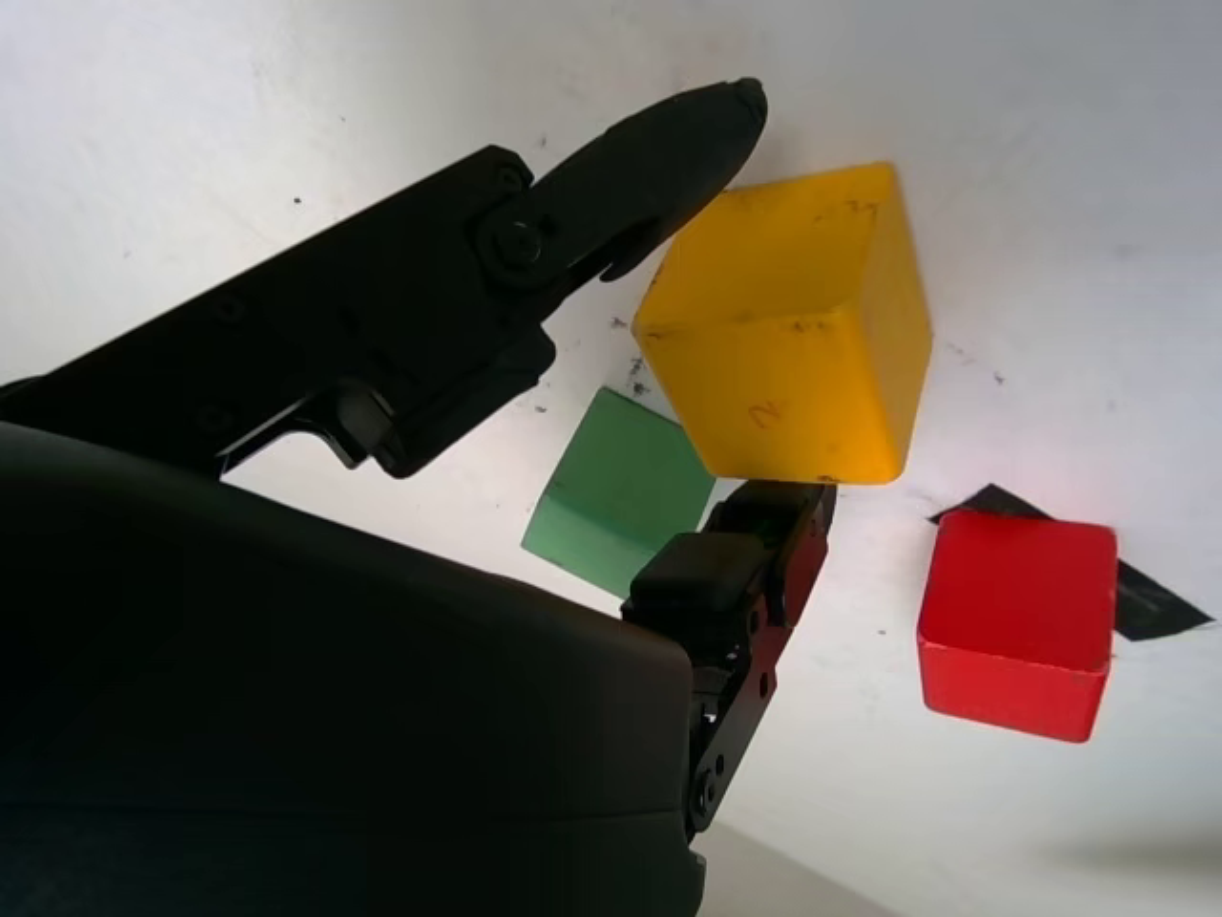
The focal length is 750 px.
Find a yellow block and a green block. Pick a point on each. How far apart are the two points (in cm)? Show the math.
Yellow block: at (783, 323), depth ~ 13.7 cm
Green block: at (631, 486), depth ~ 24.0 cm
Difference in the image plane ~ 4.3 cm
Depth difference = 24.0 - 13.7 = 10.3 cm
Total distance = sqrt(difference in the image plane**2 + depth difference**2) = sqrt(4.3**2 + 10.3**2) = 11.2 cm
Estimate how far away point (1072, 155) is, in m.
0.143
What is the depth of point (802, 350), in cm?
14.0
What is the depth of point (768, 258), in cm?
15.1
